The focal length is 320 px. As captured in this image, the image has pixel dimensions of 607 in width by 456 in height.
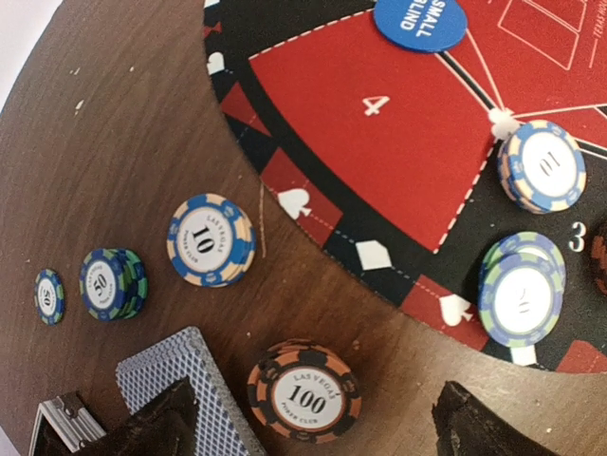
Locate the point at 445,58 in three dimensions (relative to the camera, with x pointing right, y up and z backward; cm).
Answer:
(6.5, 8.8, -13.1)

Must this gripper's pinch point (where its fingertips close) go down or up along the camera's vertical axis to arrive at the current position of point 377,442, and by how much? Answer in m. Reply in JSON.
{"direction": "down", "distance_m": 0.043}

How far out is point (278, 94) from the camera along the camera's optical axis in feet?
0.479

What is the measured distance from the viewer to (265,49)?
150 millimetres

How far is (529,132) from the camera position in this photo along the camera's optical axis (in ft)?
0.356

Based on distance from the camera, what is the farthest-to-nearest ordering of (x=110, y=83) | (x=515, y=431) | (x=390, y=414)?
1. (x=110, y=83)
2. (x=390, y=414)
3. (x=515, y=431)

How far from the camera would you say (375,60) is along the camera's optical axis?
0.452ft

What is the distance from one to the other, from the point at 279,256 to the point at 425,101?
0.098 metres

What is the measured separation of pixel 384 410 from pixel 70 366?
207 millimetres

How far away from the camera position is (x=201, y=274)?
0.432 feet

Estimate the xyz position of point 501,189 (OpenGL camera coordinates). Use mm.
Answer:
(83, 21, -123)

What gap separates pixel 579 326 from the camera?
110mm

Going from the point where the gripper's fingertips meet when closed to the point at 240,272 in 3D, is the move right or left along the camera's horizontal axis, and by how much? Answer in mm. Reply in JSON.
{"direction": "left", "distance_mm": 32}

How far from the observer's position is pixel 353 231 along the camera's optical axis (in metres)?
0.135

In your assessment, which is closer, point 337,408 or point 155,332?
point 337,408

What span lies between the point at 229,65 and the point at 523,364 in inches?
8.27

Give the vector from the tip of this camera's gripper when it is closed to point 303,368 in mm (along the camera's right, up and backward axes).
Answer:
(-4, 6, -17)

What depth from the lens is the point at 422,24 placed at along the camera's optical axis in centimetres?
13.0

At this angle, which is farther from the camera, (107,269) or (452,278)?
(107,269)

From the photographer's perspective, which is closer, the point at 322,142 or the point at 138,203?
the point at 322,142

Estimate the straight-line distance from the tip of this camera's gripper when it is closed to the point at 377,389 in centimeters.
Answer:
4.8

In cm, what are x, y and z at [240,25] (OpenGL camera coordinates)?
(-4.2, 12.3, -15.5)

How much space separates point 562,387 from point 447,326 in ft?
0.246

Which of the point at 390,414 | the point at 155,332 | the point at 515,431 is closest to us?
the point at 515,431

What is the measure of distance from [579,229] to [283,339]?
150mm

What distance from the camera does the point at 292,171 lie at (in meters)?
0.142

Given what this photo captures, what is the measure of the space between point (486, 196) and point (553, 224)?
37mm
